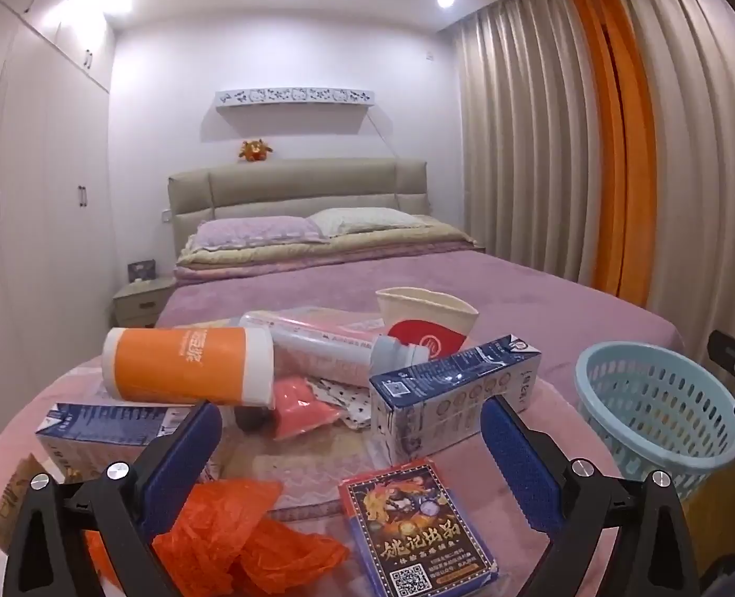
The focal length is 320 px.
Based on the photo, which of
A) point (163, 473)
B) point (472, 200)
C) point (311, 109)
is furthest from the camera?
point (472, 200)

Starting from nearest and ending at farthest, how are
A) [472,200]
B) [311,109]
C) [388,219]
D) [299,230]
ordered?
1. [299,230]
2. [388,219]
3. [311,109]
4. [472,200]

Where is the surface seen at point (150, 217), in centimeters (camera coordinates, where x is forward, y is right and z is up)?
(184.3, -150.1, 58.4)

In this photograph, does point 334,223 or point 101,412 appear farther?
point 334,223

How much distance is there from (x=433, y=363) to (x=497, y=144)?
2442 mm

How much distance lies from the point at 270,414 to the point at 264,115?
231.6cm

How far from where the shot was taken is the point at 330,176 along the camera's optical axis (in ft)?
6.916

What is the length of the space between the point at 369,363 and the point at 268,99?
7.403ft

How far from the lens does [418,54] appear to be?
87.39 inches

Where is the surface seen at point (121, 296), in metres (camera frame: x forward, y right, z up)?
(1.589, -1.515, 0.027)

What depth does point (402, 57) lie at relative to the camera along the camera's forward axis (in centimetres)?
218.3

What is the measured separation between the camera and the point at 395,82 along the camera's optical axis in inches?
87.88

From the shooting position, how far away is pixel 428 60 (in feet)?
7.443

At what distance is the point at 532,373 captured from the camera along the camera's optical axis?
0.231 m

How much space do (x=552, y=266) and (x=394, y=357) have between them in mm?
2093

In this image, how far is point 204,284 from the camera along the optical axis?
1.344m

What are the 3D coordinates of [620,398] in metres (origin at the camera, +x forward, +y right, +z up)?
(0.378, 0.402, -0.151)

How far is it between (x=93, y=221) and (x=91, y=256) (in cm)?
24.3

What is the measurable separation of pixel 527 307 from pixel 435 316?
2.753 ft

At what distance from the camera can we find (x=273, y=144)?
205.2 centimetres

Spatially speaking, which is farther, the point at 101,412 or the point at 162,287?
the point at 162,287

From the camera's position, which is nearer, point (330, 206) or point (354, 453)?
point (354, 453)

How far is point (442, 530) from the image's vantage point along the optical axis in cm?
12.8
